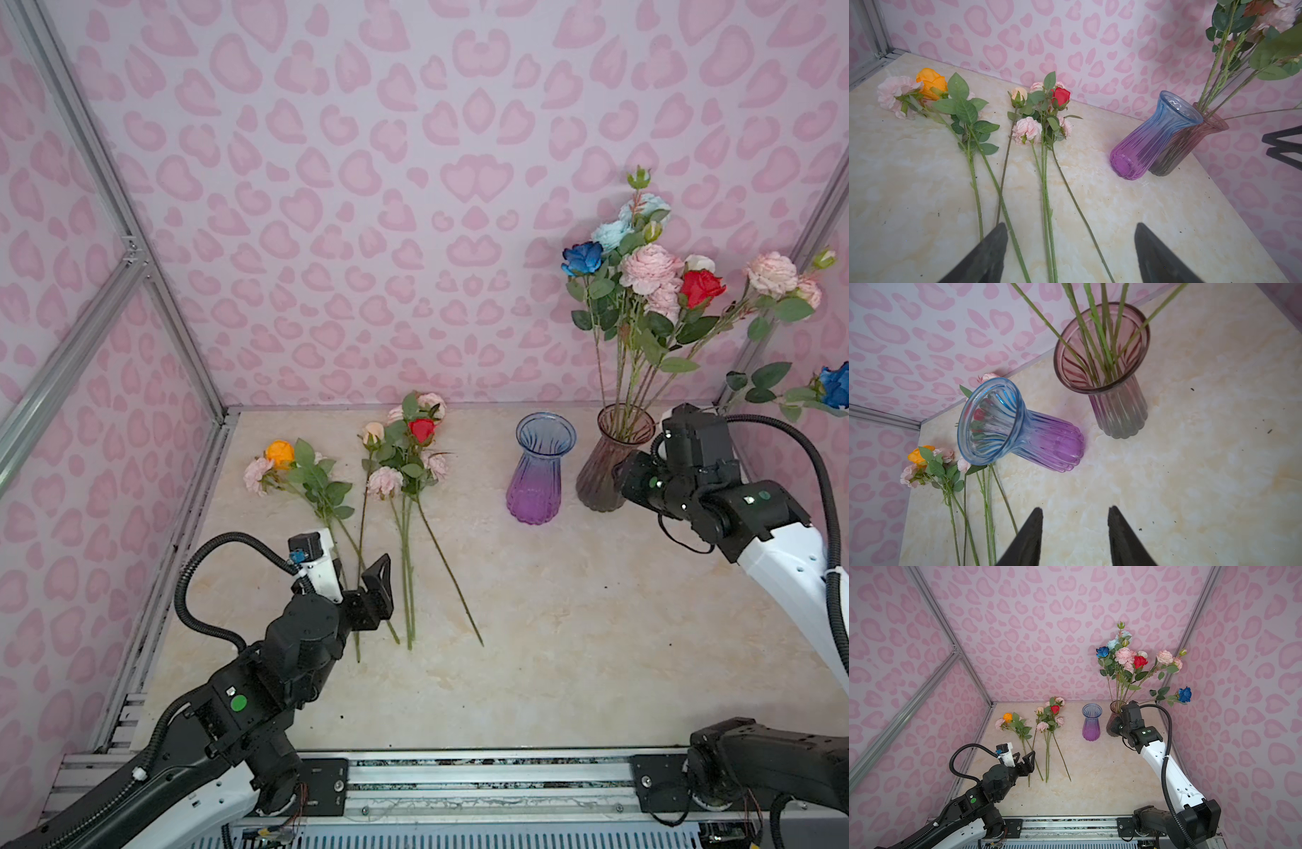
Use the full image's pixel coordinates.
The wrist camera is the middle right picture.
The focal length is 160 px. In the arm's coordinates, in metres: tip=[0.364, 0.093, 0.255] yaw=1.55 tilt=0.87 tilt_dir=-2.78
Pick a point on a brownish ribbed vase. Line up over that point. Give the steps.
Brownish ribbed vase: at (1118, 410)
Where the gripper would land: (1124, 492)
Offset right in the picture: about 0.019 m, after correcting for the viewing angle (in raw pixels, the point is left of the landing spot)
Offset up in the picture: about 0.110 m
Picture right, in the arm's axes = (cos(yaw), sin(yaw)) = (cos(1.55), sin(1.55)) = (0.021, 1.000)
Picture up, in the arm's axes = (-sin(yaw), cos(yaw)) = (-1.000, 0.021)
Move = offset right * picture right + offset up * picture up = 0.019 * (0.021, 1.000) + 0.110 * (-1.000, 0.021) = (-0.110, 0.021) m
Goal = tip + move = (0.364, 0.093) + (-0.110, 0.021) = (0.254, 0.114) m
Length of the move = sqrt((-0.110)^2 + 0.021^2) = 0.112 m
Lined up before the move (within 0.02 m)? 0.112 >= 0.02, so no
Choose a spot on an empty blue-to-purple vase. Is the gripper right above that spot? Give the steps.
Empty blue-to-purple vase: at (1045, 444)
Where the gripper would land: (1124, 492)
Offset right in the picture: about -0.091 m
Offset up in the picture: about 0.069 m
Picture right, in the arm's axes = (cos(yaw), sin(yaw)) = (cos(1.55), sin(1.55)) = (0.021, 1.000)
Picture up, in the arm's axes = (-sin(yaw), cos(yaw)) = (-1.000, 0.021)
Move = offset right * picture right + offset up * picture up = -0.091 * (0.021, 1.000) + 0.069 * (-1.000, 0.021) = (-0.071, -0.090) m
Goal = tip + move = (0.364, 0.093) + (-0.071, -0.090) = (0.293, 0.003) m
Length of the move = sqrt((-0.071)^2 + (-0.090)^2) = 0.115 m
Lined up (within 0.02 m)? 0.115 >= 0.02, so no
